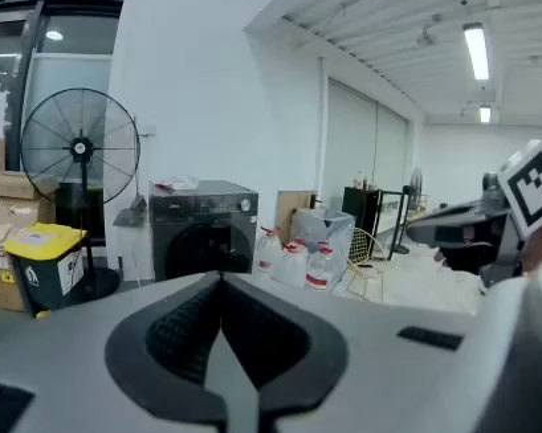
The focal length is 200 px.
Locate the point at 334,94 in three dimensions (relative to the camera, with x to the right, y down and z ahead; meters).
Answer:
(1.032, -1.747, 2.663)

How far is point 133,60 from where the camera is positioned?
3.350 ft

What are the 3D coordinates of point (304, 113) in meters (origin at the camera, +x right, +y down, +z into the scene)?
(0.439, -1.201, 2.209)

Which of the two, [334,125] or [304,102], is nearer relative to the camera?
[304,102]

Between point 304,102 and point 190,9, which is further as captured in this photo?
point 304,102

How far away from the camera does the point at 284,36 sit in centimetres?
172.1

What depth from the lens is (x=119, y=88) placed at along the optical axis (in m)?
1.042

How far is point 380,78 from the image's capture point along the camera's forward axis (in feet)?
9.666

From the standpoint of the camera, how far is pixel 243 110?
1739 mm

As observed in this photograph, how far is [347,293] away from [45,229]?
276.8cm

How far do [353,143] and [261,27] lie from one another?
2.284 meters

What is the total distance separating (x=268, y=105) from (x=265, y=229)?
1.271 metres

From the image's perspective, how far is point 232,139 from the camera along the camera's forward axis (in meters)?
1.763

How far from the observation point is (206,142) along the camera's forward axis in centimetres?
162.0

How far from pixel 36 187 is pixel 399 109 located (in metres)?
5.921

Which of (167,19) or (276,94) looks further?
(276,94)

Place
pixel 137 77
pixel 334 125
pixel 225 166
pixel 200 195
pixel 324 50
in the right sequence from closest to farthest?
pixel 200 195 < pixel 137 77 < pixel 225 166 < pixel 324 50 < pixel 334 125

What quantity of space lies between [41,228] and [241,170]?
1705mm

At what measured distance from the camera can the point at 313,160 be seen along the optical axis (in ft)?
8.157

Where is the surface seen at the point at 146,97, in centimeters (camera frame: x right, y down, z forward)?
(-97.0, -94.2, 119.5)

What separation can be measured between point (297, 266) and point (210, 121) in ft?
4.691

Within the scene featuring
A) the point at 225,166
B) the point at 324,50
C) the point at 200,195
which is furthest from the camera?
the point at 324,50

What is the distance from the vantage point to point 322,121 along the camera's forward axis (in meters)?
2.383
